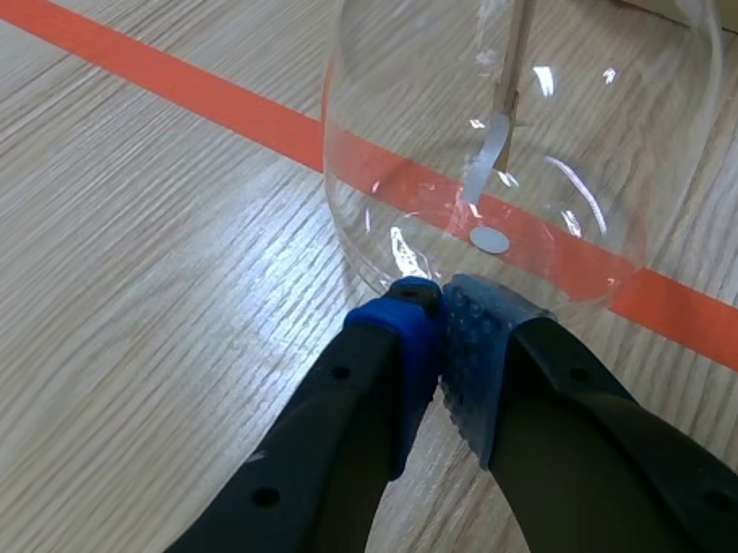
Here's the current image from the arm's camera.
- Please tell me the depth of pixel column 219, row 297 as seen from the camera. I need it in centimetres. Digits only.
= 18.7
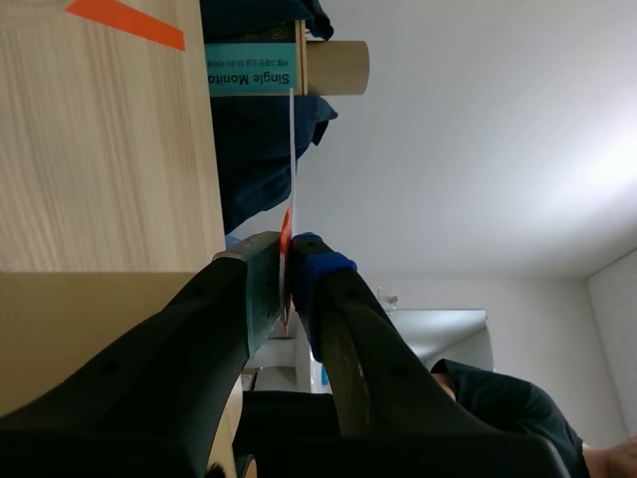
- Please tell me the depth of pixel column 383, row 242 as seen from the camera. I need it in centimetres. Digits only.
= 204.2
